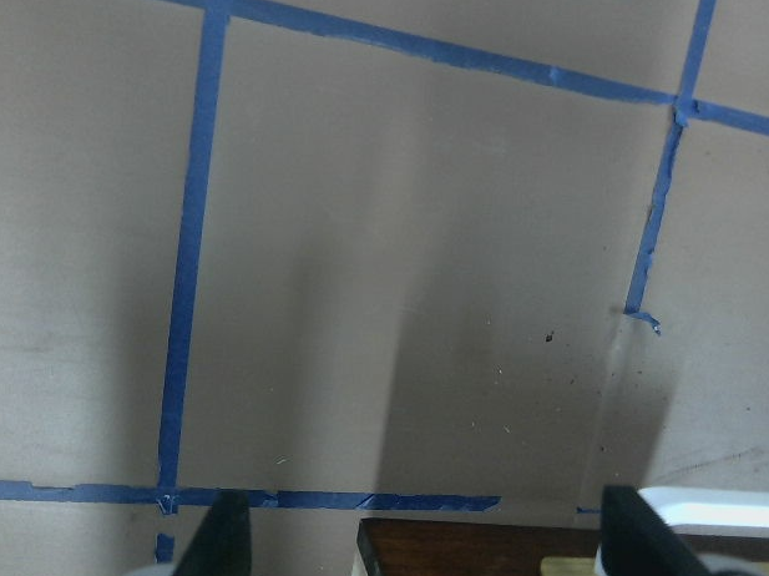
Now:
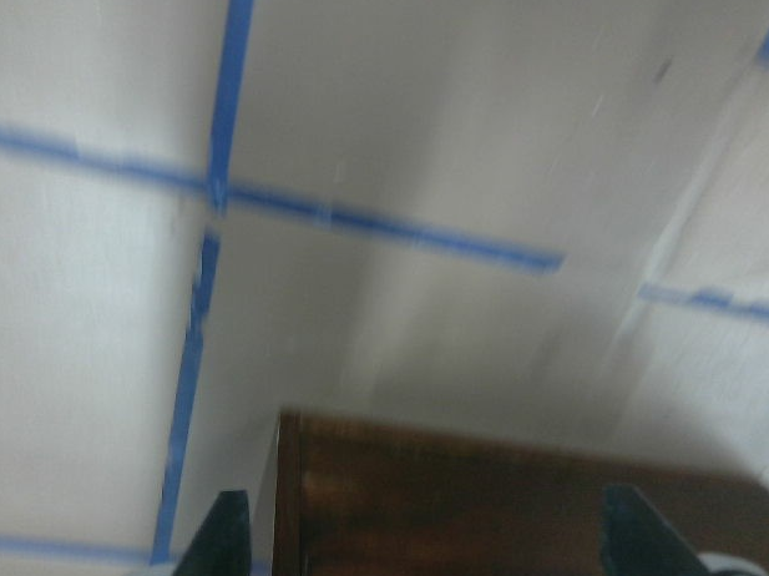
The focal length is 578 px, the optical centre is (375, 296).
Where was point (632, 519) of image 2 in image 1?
on the gripper
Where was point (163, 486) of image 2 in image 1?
out of view
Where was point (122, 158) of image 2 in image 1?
[72, 483]
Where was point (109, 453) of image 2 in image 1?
out of view
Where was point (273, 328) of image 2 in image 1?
out of view
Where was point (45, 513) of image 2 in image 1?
out of view
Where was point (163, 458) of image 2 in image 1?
out of view
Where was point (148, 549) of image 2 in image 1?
out of view
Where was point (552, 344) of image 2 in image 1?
hidden
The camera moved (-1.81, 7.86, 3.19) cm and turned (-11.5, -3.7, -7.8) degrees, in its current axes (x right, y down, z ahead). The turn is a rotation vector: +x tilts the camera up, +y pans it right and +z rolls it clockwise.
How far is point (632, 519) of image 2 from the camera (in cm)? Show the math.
In image 1: it moves with the camera, so can't triangulate
Depth ≈ 12.8 cm
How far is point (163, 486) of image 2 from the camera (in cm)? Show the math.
In image 1: out of view, so can't triangulate
Depth ≈ 34.5 cm
